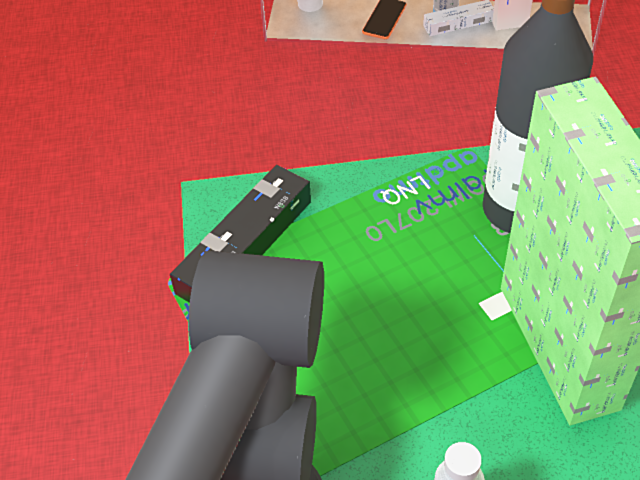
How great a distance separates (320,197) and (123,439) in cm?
93.3

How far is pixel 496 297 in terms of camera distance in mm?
1081

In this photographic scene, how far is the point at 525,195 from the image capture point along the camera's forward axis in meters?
0.942

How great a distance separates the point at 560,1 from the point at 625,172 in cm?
20.3

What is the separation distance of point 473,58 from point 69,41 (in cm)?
107.8

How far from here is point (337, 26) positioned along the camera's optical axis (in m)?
2.631

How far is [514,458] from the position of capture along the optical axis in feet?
3.167

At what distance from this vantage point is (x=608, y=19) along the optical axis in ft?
8.597

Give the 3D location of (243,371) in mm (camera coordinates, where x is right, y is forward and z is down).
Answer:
(-58, 744, 99)

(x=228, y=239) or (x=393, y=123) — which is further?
(x=393, y=123)

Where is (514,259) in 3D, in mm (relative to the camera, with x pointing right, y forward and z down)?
(201, 1019, 20)

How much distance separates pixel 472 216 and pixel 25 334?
1.239m

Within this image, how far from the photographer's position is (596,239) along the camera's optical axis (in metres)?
0.810

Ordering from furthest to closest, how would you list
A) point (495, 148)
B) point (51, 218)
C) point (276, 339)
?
point (51, 218) > point (495, 148) > point (276, 339)

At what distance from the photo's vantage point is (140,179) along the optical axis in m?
2.332

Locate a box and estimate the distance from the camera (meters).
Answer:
(579,248), 0.848 meters

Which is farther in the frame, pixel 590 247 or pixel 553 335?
pixel 553 335

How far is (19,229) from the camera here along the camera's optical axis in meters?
2.252
